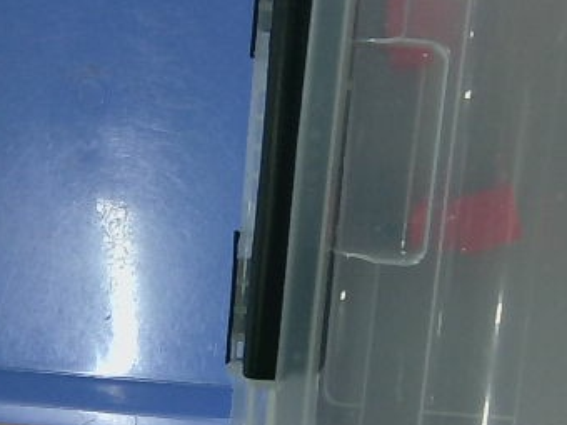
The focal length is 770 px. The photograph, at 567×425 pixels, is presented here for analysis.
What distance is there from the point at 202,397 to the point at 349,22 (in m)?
0.267

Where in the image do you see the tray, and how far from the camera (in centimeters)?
[69,159], 46.4 centimeters

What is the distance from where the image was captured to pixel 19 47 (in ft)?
1.505

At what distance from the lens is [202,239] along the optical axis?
0.468 metres

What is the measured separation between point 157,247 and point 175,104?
0.285 ft

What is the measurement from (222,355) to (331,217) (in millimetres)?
205

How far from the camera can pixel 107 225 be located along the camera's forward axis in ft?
1.534

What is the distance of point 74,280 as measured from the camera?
1.545ft

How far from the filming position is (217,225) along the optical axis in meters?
0.467

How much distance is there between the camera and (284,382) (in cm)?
29.8

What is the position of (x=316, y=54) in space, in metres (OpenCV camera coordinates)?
(0.012, -0.059, 0.289)

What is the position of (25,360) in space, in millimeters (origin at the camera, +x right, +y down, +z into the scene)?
(-158, 91, 476)

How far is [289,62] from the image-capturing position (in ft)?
0.947

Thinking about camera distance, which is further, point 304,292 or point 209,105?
point 209,105

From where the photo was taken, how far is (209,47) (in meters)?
0.457
